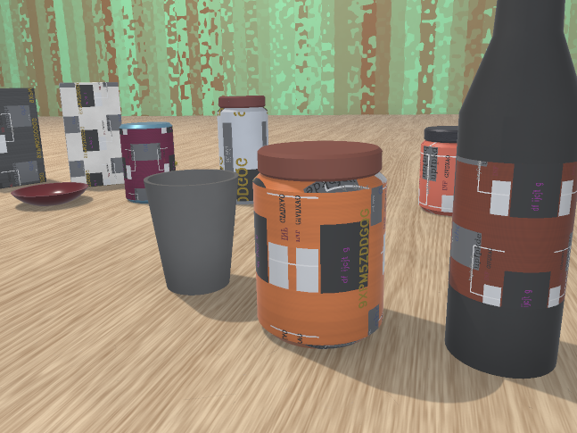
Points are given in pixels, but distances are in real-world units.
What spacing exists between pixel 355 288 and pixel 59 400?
168 mm

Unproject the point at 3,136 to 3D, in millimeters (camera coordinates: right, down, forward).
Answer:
(-479, -135, 773)

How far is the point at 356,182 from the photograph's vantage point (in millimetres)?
263

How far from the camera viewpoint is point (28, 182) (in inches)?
32.14

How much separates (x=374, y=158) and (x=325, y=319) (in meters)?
0.097

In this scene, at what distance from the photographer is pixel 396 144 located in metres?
1.294

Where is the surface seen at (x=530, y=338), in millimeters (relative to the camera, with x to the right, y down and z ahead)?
(126, 63, 251)

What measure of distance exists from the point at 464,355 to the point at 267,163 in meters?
0.155

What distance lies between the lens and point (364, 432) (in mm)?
219

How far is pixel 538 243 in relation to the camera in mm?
237

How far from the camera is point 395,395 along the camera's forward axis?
0.244 metres

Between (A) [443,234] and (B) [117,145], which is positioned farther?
(B) [117,145]

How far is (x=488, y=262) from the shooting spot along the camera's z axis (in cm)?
24.8

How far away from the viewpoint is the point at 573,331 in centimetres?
30.4

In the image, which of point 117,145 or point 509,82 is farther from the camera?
point 117,145

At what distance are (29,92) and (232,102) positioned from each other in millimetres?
420

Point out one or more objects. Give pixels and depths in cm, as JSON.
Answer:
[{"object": "bowl", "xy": [49, 191], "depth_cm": 70.9}, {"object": "bottle", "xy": [517, 171], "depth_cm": 23.0}, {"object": "jar", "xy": [242, 139], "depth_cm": 61.7}]
